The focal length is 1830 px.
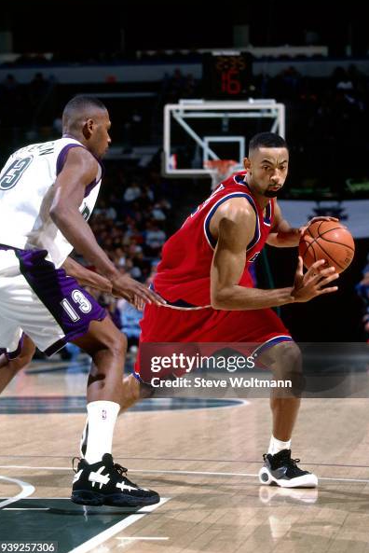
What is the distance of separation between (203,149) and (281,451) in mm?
18289

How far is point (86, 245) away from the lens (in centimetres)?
779

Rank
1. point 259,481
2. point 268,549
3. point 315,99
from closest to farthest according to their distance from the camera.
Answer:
point 268,549, point 259,481, point 315,99

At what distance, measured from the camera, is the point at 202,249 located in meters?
9.77

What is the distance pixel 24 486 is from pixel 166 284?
1384 millimetres

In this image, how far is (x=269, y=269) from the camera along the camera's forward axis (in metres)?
28.7

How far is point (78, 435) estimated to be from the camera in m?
13.1

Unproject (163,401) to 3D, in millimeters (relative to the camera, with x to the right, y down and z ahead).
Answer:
(-205, 1220, 17866)

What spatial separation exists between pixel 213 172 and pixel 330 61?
1634 centimetres

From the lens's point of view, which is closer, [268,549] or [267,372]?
[268,549]

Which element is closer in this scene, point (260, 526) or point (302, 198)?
point (260, 526)

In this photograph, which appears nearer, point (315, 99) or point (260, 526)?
point (260, 526)

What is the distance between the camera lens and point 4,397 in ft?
60.1

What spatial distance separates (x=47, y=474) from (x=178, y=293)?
1268mm

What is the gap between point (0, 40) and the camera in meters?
48.7

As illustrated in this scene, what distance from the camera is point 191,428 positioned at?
45.6ft

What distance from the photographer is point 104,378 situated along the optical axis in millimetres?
8483

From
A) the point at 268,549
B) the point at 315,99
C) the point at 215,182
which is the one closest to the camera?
the point at 268,549

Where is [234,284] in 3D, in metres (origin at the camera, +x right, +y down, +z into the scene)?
(0.25, 0.04, 9.01)

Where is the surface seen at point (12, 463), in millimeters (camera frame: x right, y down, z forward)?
(-1024, 1110, 10895)

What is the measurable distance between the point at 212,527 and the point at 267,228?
2.34m

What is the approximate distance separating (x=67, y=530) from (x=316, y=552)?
3.72 feet

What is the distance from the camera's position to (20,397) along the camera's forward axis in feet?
60.1
